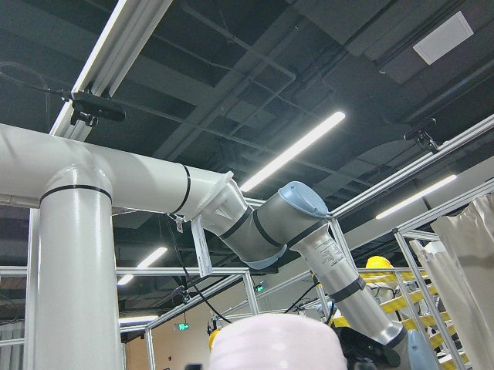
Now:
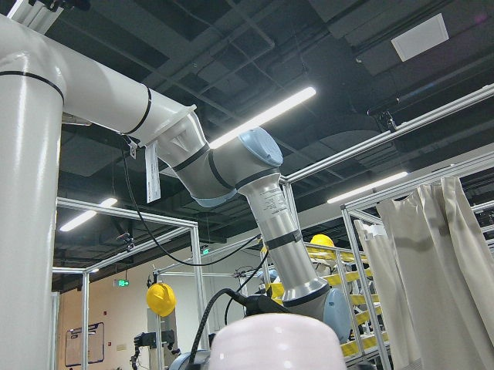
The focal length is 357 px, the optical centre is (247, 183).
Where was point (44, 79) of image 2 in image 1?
[92, 187]
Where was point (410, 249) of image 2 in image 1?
[477, 267]
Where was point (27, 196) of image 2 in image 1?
[91, 306]
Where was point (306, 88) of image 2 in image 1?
[335, 113]
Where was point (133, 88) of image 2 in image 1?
[172, 169]
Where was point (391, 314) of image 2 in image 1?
[469, 335]
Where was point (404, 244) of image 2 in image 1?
[470, 262]
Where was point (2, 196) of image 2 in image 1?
[69, 310]
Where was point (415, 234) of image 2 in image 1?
[480, 250]
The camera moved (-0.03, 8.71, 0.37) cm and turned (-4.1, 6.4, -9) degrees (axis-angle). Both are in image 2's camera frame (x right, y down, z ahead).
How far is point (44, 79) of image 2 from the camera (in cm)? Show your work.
Same point in image 1: (92, 187)
Lens distortion: small
With the camera's turn undone = (92, 187) rotated by (4.1, -6.4, 9) degrees = (45, 132)
Disparity in y = 132 - 79 = 53 px
Pixels from centre = 132 - 183 = -51 px
Depth = (focal length · move down - pixels from centre · move ahead) / disparity = (357 · 8.71 - (-51) · 0.37) / 53 = (3109.47 - (-18.87)) / 53 = 3128.34 / 53 = 59.0 cm
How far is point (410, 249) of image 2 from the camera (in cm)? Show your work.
Same point in image 1: (477, 267)
Lens distortion: small
With the camera's turn undone = (477, 267) rotated by (4.1, -6.4, 9) degrees = (409, 266)
Disparity in y = 266 - 249 = 17 px
Pixels from centre = 266 - 183 = 83 px
Depth = (focal length · move down - pixels from centre · move ahead) / disparity = (357 · 8.71 - 83 · 0.37) / 17 = (3109.47 - 30.71) / 17 = 3078.76 / 17 = 181.1 cm
